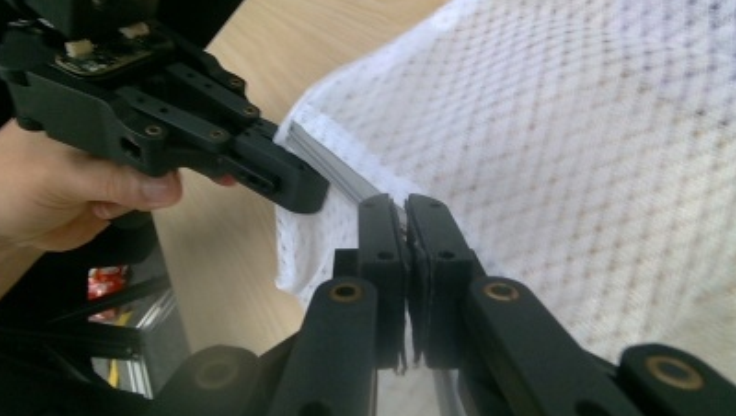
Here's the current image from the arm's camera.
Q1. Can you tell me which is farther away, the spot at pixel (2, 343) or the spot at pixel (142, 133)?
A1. spot at pixel (2, 343)

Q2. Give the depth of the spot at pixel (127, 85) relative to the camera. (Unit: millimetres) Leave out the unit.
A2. 141

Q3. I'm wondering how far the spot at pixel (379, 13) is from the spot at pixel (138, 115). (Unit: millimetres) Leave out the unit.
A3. 191

